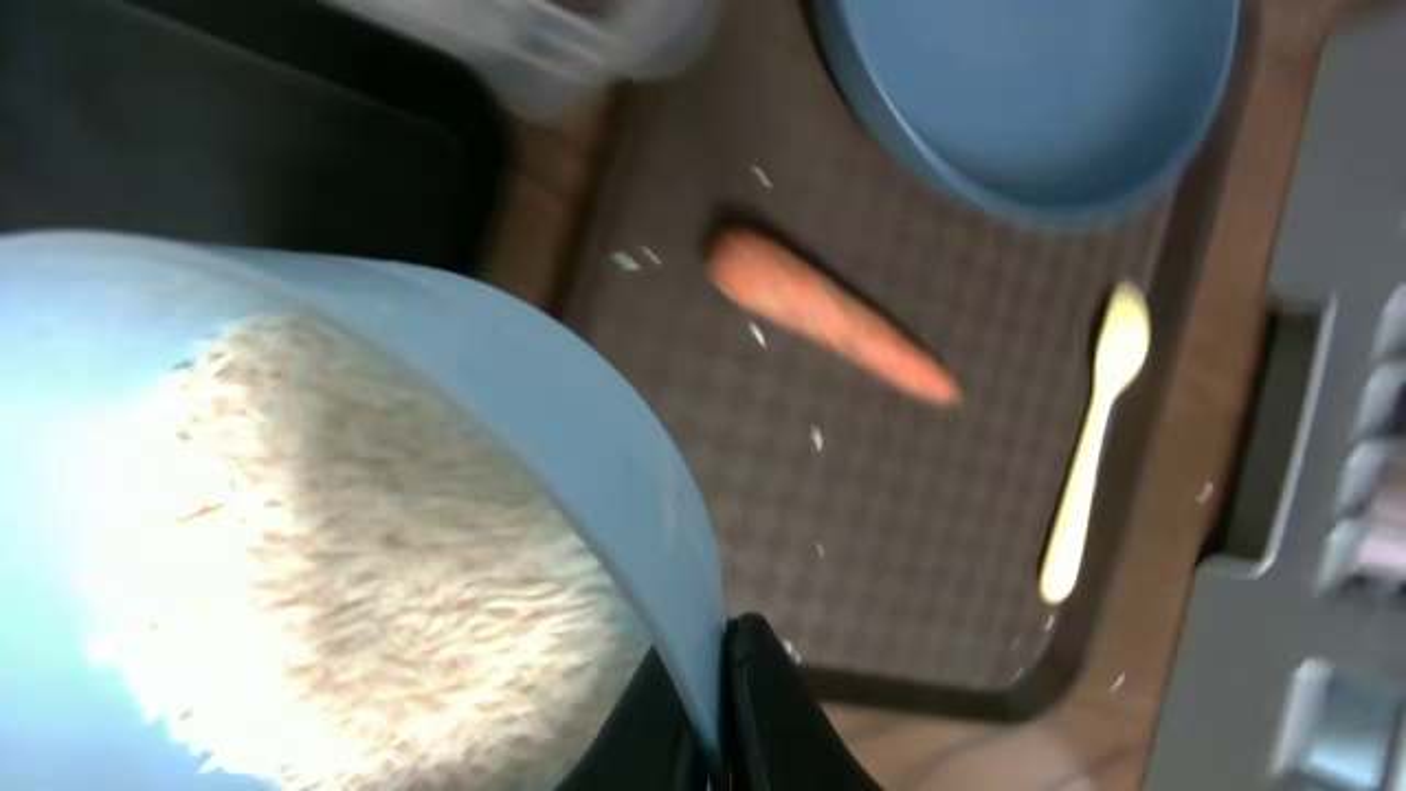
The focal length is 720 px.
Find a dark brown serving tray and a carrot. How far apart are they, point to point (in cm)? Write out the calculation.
Dark brown serving tray: at (882, 519), depth ≈ 31.9 cm
Carrot: at (770, 282), depth ≈ 26.5 cm
Gap across the image ≈ 11.2 cm
Depth gap = 31.9 − 26.5 = 5.4 cm
Straight-line distance = √(gap across the image² + depth gap²) = √(11.2² + 5.4²) = 12.4 cm
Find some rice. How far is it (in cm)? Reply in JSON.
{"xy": [374, 633], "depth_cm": 11.3}
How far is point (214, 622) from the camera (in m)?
0.11
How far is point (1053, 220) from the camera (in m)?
0.28
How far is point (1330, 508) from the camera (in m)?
0.35
